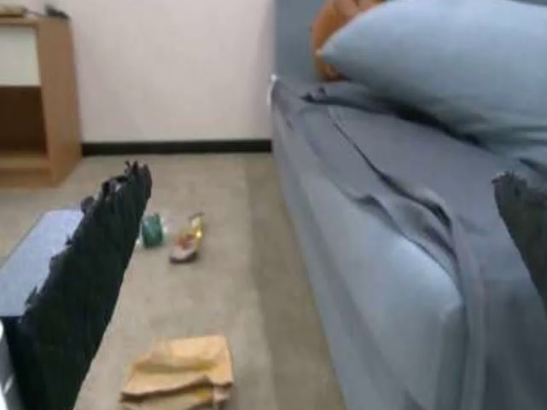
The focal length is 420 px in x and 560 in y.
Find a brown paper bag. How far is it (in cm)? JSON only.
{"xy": [185, 374], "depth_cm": 68.8}
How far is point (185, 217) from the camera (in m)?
1.312
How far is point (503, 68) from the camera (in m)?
0.749
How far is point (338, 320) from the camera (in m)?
0.719
